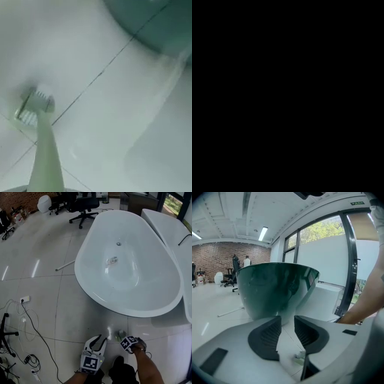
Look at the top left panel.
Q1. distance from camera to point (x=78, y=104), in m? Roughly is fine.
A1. 0.51 metres.

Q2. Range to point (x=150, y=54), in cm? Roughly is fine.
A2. 66 centimetres.

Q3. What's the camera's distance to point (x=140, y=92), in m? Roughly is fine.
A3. 0.63 metres.

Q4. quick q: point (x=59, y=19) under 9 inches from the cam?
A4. Nope.

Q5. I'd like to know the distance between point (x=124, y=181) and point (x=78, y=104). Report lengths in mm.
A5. 432 millimetres.

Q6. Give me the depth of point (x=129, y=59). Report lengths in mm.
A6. 615 millimetres.

